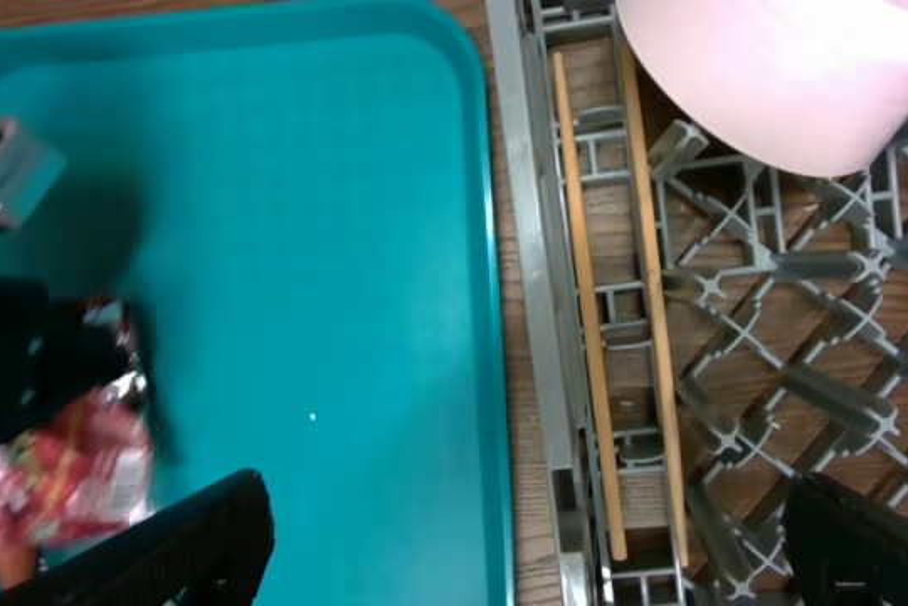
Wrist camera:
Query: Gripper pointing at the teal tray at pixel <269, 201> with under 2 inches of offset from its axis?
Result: No
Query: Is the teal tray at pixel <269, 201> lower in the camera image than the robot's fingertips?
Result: No
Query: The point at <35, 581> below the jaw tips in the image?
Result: Yes
